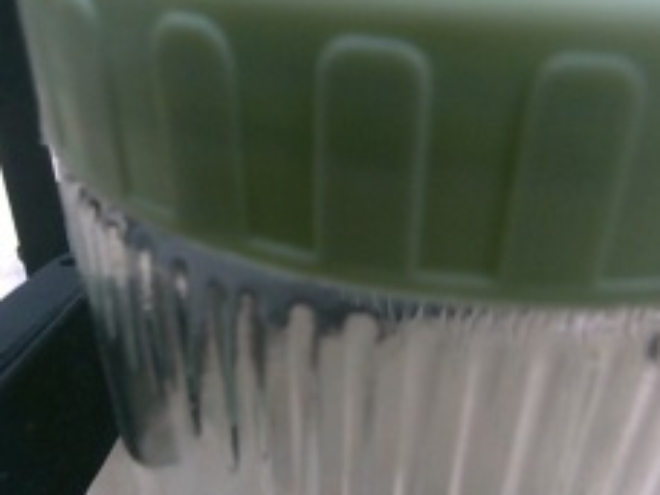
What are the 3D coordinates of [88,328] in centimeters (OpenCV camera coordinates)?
(-2.9, 1.0, 7.9)

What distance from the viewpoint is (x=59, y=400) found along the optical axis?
7.5cm

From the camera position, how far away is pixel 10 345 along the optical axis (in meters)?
0.069

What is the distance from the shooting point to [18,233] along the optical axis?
148mm

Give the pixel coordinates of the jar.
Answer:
(464, 157)

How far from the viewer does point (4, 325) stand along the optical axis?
2.85 inches

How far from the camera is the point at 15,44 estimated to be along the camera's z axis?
129mm

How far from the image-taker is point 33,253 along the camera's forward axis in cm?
14.7

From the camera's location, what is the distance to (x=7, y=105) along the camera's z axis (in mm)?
134

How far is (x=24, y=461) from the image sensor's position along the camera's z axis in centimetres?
7.1

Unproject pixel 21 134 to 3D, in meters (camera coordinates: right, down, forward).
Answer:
(-0.065, -0.024, 0.137)
